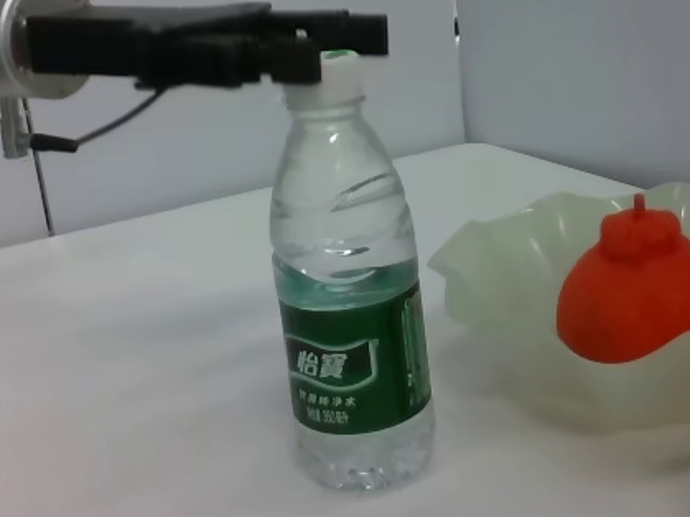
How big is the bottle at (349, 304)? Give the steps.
Real span ≈ 17.9 cm
Opposite edges: (323, 54), (369, 490)
Span in the image = √((369 - 323)² + (490 - 54)²) = 438 px
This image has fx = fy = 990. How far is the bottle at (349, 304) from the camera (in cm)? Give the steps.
Depth = focal length · real span / span in the image = 990 · 17.9 / 438 = 40.5 cm
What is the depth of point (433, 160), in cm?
94.7
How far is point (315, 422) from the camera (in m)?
0.41
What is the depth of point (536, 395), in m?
0.48
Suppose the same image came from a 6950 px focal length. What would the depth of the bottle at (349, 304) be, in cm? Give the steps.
Depth = focal length · real span / span in the image = 6950 · 17.9 / 438 = 284.0 cm
